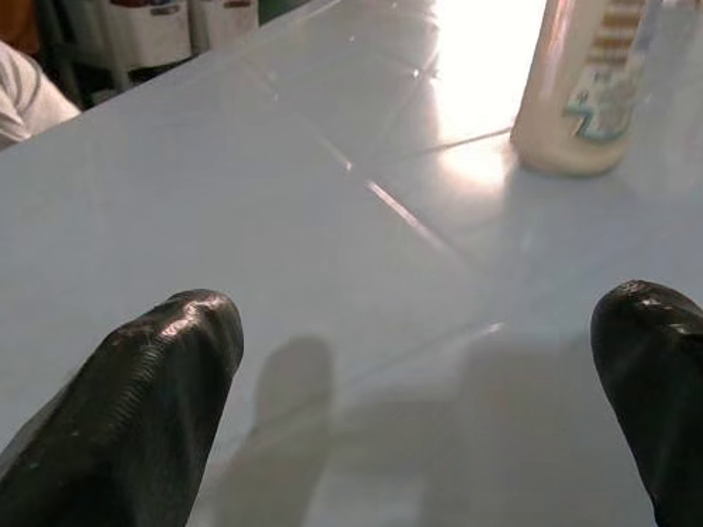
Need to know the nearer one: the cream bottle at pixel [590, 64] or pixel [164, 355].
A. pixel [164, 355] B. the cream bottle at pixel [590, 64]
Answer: A
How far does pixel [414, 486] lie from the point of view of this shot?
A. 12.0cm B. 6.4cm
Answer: A
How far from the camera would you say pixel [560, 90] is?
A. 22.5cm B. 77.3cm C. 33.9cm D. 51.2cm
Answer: A
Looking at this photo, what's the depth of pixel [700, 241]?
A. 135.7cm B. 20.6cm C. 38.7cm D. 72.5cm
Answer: B
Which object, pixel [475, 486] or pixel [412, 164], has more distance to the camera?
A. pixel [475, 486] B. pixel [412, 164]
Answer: B
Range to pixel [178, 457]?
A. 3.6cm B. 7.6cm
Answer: B
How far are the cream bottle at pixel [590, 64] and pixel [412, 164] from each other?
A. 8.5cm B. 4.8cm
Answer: A
